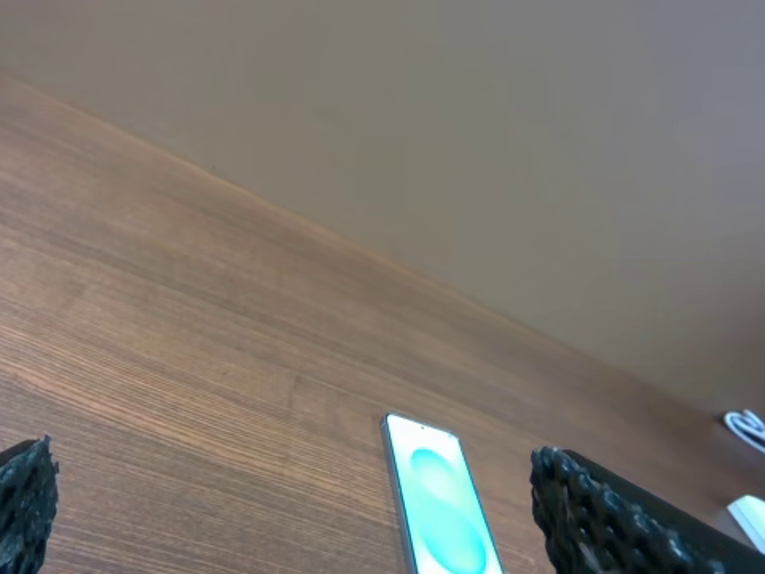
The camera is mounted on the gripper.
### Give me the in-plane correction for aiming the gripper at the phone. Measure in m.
0.090 meters to the right; 0.212 meters down

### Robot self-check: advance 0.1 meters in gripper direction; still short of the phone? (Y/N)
Y

